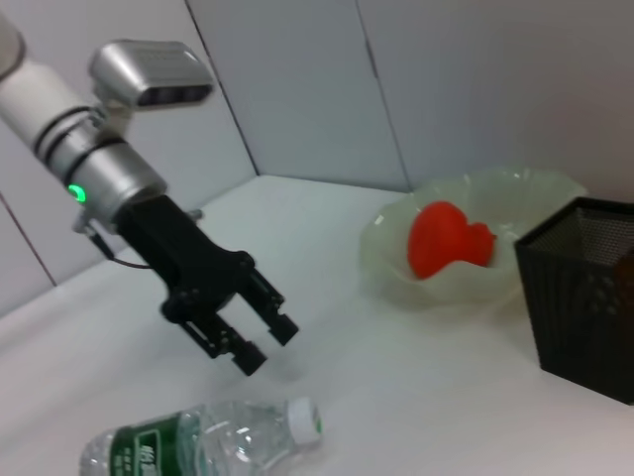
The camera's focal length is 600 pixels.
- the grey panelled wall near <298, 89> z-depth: 900 mm
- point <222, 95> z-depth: 1072 mm
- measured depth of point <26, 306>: 920 mm
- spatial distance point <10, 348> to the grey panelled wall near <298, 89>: 537 mm
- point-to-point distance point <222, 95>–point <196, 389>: 639 mm
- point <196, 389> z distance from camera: 576 mm
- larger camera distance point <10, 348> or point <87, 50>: point <87, 50>
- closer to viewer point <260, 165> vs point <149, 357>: point <149, 357>
